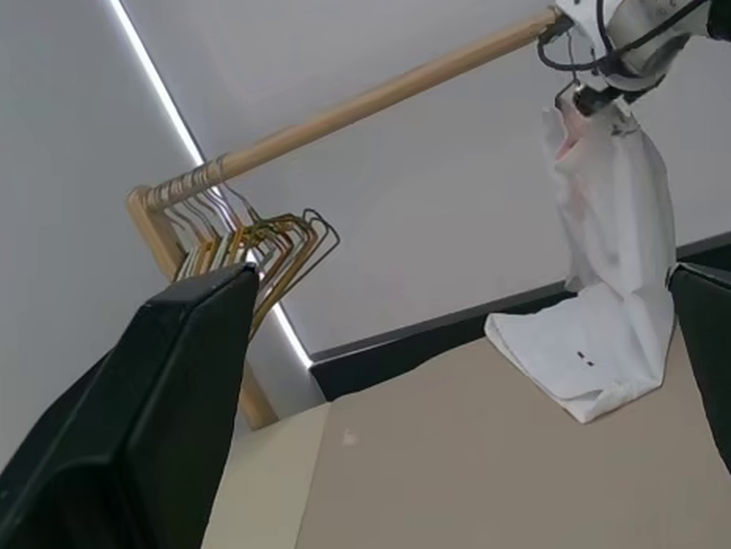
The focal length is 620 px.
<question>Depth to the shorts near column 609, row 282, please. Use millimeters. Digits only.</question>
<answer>607</answer>
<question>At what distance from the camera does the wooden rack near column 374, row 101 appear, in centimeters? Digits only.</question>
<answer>66.9</answer>
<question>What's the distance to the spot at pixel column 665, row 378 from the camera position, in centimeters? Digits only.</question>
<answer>51.5</answer>
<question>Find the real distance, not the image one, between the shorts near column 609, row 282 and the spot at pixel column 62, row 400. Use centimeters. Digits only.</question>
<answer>60.6</answer>
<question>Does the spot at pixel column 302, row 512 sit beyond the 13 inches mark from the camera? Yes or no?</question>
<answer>yes</answer>
